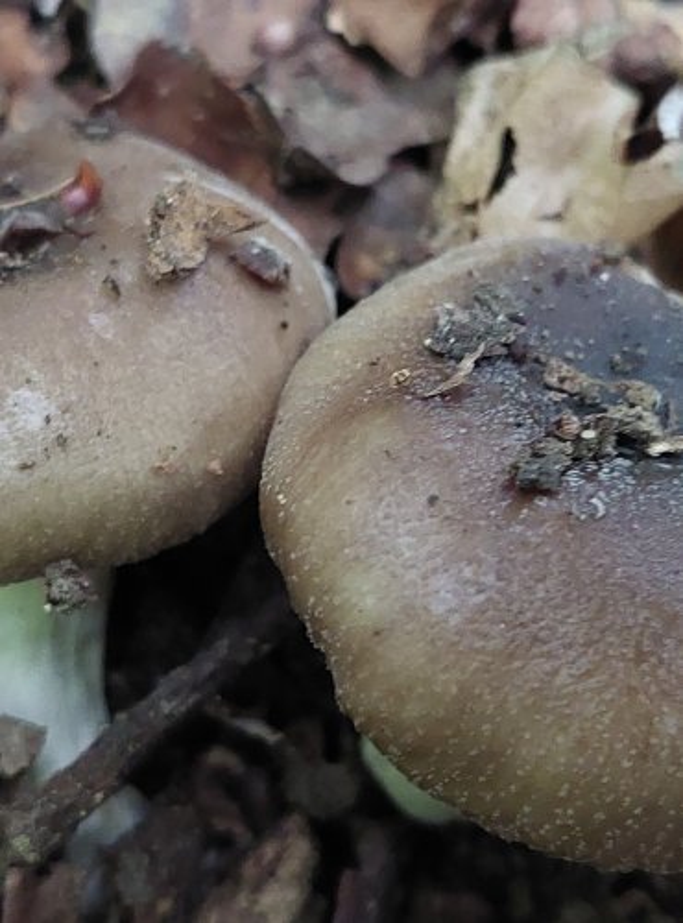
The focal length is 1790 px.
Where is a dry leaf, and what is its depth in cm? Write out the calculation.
Position in the image: (222, 135)
Edge pixels: (133, 69), (342, 224)
Apparent span = √((342 − 133)² + (224 − 69)²) = 260 px
Physical span ≈ 3.3 cm
Distance from the camera = focal length × physical span / apparent span = 1790 × 3.3 / 260 = 22.7 cm
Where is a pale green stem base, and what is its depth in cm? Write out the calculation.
Position in the image: (405, 789)
Edge pixels: (360, 750), (447, 822)
Apparent span = √((447 − 360)² + (822 − 750)²) = 113 px
Physical span ≈ 1.2 cm
Distance from the camera = focal length × physical span / apparent span = 1790 × 1.2 / 113 = 19.0 cm
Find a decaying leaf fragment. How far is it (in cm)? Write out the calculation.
Position in the image: (189, 227)
Edge pixels: (146, 261), (226, 200)
Apparent span = √((226 − 146)² + (261 − 200)²) = 101 px
Physical span ≈ 1.0 cm
Distance from the camera = focal length × physical span / apparent span = 1790 × 1.0 / 101 = 17.7 cm
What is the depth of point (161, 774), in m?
0.200
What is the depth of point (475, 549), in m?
0.161
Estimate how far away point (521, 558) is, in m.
0.161
